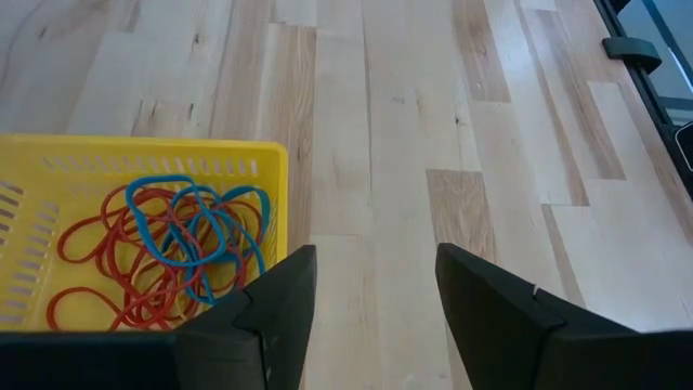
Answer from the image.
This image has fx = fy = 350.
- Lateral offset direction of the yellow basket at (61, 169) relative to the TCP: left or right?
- Pretty sure it's left.
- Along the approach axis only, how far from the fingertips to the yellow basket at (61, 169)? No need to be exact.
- Around 9 cm to go.
